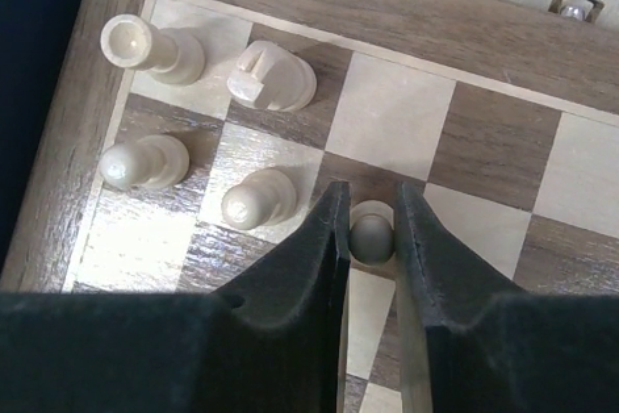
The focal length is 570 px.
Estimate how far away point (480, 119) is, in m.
0.161
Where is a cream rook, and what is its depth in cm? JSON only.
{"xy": [139, 48], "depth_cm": 14.0}
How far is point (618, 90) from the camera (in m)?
0.158
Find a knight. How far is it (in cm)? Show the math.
Position in the image: (272, 78)
Edge pixels: (259, 108), (288, 52)
Size in the image = sqrt((288 - 259)^2 + (108 - 52)^2) = 63 px
True size: about 1.5 cm
Depth = focal length * true size / size in the image = 570 * 1.5 / 63 = 13.6 cm
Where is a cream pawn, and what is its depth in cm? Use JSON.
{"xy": [371, 232], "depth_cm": 13.6}
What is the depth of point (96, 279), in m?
0.169
